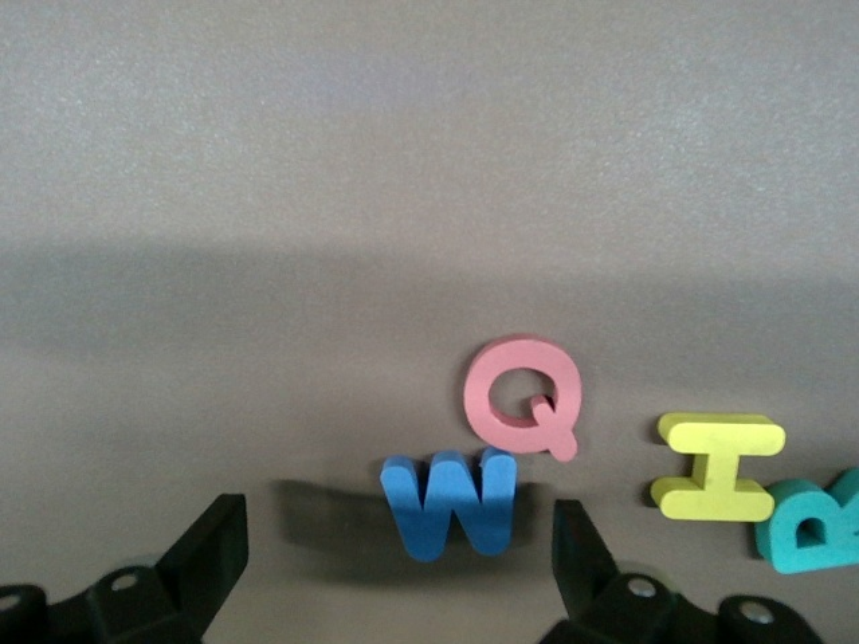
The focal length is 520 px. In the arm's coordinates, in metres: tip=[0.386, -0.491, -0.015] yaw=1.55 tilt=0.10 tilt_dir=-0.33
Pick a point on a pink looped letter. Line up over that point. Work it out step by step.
Pink looped letter: pixel (541, 432)
Going straight down, the gripper lands at: (401, 524)
Gap right in the picture: about 0.041 m
Gap up in the picture: about 0.036 m
Picture right, in the arm's axes = (cos(yaw), sin(yaw)) = (cos(1.55), sin(1.55)) = (0.021, 1.000)
Picture up, in the arm's axes = (-sin(yaw), cos(yaw)) = (-1.000, 0.021)
Move = gap right * picture right + gap up * picture up = 0.041 * (0.021, 1.000) + 0.036 * (-1.000, 0.021) = (-0.035, 0.042) m
Target = tip + move = (0.386, -0.491) + (-0.035, 0.042) = (0.351, -0.449) m
Distance to move = sqrt((-0.035)^2 + 0.042^2) = 0.055 m
Lined up before the move (within 0.02 m)? 0.055 >= 0.02, so no
